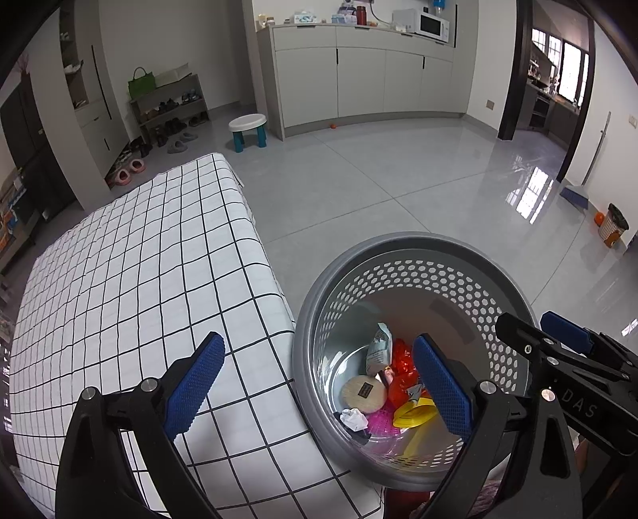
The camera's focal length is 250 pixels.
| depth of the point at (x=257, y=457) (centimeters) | 15.2 |
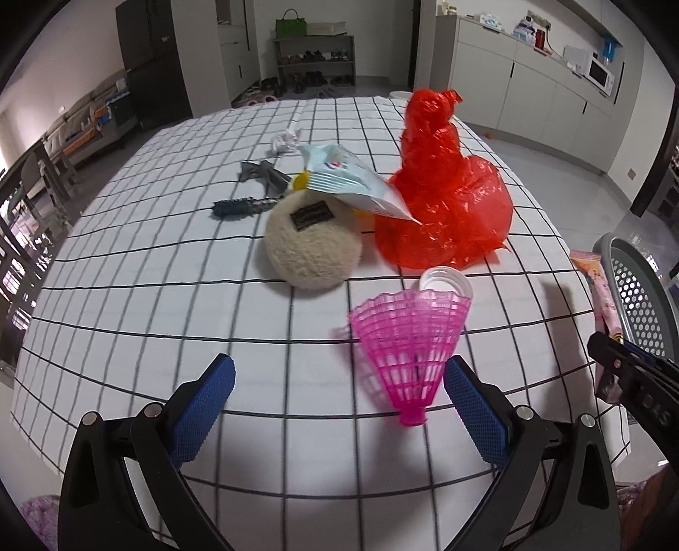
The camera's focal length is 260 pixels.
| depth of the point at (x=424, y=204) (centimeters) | 16.4 |
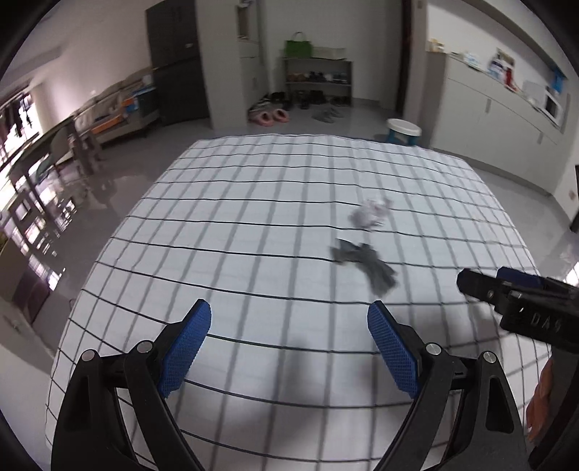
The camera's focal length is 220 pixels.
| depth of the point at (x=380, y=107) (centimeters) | 231.8 |
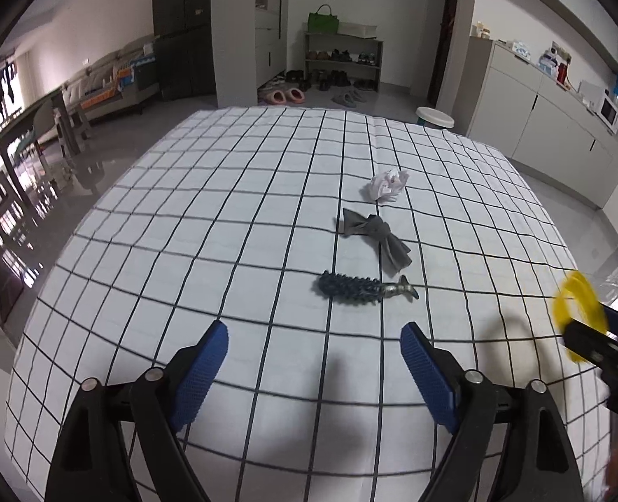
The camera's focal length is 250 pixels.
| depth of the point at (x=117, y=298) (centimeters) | 16.9 |
